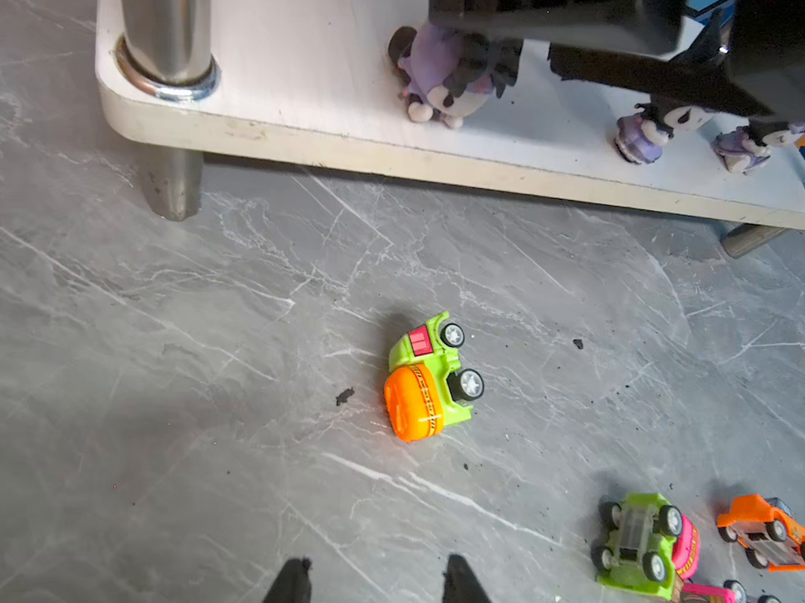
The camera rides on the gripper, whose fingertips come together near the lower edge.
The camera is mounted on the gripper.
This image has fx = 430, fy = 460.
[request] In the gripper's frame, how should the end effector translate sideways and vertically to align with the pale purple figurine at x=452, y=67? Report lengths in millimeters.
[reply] It's 31 mm to the right and 101 mm up.
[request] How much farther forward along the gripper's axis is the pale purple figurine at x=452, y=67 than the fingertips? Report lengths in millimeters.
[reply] Around 126 mm to go.
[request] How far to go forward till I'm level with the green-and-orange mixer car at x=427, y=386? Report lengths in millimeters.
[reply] I'd say 90 mm.
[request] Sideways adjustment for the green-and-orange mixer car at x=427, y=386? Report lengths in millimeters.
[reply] It comes to 23 mm to the right.
